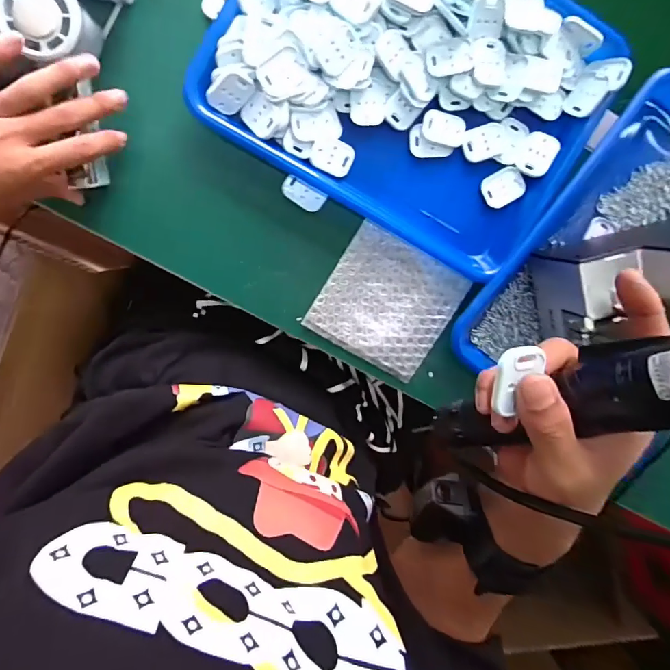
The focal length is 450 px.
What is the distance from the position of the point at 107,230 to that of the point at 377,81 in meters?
0.288

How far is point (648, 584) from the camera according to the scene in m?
1.323

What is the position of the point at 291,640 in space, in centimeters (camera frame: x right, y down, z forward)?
(-2.3, 15.6, 26.0)

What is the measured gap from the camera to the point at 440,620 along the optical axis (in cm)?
39.7

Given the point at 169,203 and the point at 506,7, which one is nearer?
the point at 506,7

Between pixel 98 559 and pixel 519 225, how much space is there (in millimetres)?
404

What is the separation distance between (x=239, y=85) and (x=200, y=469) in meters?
0.306

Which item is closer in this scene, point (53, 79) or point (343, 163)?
point (53, 79)

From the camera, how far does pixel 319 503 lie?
1.153 feet

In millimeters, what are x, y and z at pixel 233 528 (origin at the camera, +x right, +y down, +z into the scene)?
(-67, 123, 315)

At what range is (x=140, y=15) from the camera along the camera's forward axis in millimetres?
353

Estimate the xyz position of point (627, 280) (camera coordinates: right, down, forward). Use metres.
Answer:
(0.161, -0.032, 0.251)

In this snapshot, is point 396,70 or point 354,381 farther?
point 354,381

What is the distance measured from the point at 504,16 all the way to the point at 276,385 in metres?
0.398

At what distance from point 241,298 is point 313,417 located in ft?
0.486

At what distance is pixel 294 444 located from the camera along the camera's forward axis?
1.424 ft

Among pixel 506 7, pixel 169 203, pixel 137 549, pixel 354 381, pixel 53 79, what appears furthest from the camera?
pixel 354 381

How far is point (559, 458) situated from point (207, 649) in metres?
0.195

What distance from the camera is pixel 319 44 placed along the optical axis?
339 millimetres

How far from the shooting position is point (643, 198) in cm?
43.7

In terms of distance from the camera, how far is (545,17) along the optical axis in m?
0.353

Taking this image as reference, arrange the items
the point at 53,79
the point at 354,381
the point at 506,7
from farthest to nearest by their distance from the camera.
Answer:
the point at 354,381 → the point at 506,7 → the point at 53,79

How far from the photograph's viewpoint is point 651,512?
0.609 m
